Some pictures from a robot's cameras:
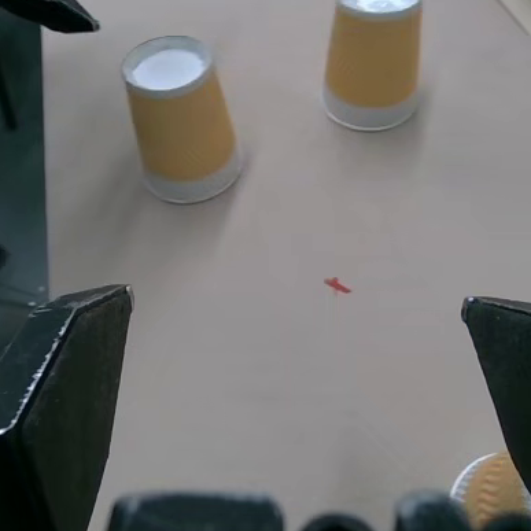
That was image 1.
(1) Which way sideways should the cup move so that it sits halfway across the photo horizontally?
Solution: right
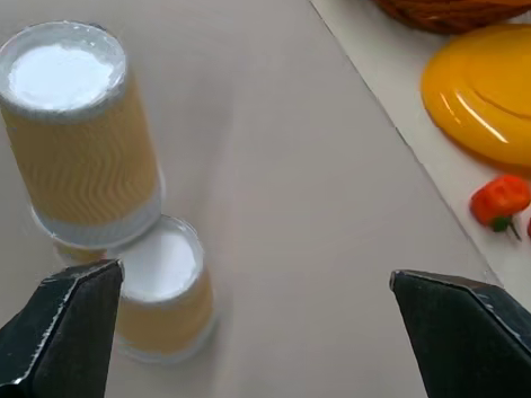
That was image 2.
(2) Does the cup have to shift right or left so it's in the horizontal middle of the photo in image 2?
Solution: right
